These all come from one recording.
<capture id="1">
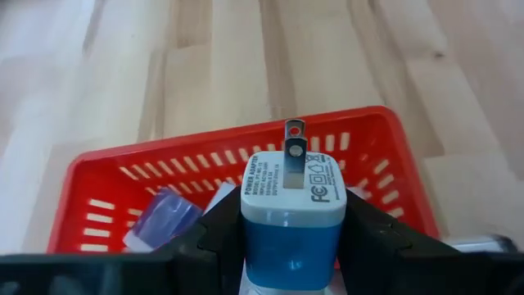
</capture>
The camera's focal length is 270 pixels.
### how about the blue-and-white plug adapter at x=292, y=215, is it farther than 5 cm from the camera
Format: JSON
{"value": true}

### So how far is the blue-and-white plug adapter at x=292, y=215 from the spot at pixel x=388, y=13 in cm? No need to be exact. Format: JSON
{"value_cm": 19}

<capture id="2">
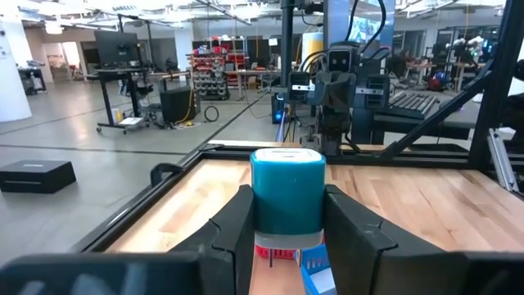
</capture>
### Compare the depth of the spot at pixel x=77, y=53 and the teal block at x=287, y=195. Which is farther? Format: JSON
{"value": "spot at pixel x=77, y=53"}

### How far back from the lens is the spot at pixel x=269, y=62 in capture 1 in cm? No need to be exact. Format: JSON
{"value_cm": 19}

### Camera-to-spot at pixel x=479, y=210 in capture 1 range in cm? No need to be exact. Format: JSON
{"value_cm": 13}

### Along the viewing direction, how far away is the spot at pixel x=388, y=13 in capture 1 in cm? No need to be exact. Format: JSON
{"value_cm": 19}

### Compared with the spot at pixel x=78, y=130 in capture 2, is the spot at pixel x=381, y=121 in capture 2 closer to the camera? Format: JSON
{"value": true}

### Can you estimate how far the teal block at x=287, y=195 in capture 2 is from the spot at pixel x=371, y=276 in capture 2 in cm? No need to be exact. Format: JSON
{"value_cm": 4}

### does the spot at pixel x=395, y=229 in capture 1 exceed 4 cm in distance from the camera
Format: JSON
{"value": true}

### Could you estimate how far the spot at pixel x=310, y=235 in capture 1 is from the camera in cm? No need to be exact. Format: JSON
{"value_cm": 7}

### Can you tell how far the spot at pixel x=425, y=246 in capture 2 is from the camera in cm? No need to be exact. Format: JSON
{"value_cm": 6}

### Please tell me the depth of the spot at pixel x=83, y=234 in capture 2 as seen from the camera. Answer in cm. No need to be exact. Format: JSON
{"value_cm": 177}

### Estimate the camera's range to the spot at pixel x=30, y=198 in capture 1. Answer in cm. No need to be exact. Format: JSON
{"value_cm": 18}

